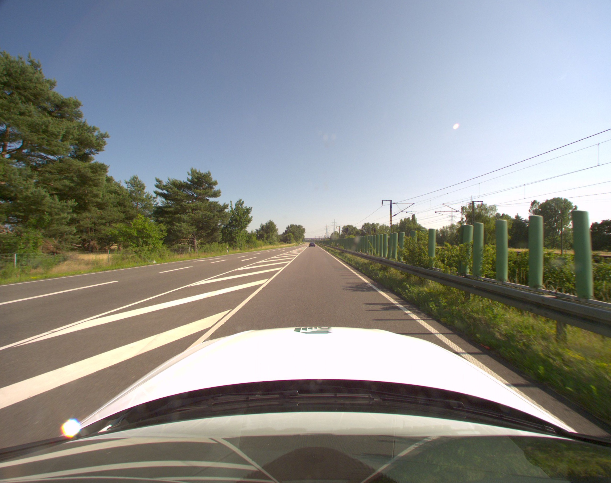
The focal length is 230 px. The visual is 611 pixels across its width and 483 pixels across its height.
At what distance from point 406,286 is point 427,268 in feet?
4.63

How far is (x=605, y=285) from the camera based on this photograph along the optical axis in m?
4.69

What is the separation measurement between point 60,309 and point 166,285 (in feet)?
9.93

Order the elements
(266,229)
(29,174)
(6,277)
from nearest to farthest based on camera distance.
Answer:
1. (6,277)
2. (29,174)
3. (266,229)

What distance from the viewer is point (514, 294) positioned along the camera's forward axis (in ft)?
12.3

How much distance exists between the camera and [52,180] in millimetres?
17926

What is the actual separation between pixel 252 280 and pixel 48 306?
552cm

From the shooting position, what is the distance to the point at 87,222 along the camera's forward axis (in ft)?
94.8

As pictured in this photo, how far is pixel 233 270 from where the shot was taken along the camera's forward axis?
12615mm

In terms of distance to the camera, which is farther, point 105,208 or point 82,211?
point 105,208

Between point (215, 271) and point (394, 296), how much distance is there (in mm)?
9912

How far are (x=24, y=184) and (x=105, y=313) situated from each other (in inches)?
601

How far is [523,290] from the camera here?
4089 millimetres

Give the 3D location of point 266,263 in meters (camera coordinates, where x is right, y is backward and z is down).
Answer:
(-3.12, -16.34, 1.67)

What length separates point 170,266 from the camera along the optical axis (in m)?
15.8

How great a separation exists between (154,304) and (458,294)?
24.9ft

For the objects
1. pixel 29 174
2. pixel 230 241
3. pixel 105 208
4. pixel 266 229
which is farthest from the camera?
pixel 266 229

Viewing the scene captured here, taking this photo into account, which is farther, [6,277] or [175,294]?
[6,277]

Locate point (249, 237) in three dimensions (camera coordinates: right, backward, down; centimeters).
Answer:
(-1357, -5190, -51)

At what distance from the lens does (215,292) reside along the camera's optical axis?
7006mm

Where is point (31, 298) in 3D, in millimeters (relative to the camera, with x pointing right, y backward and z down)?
(-8108, -6666, 1682)

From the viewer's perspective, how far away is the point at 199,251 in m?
28.3

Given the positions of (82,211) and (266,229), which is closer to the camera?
(82,211)
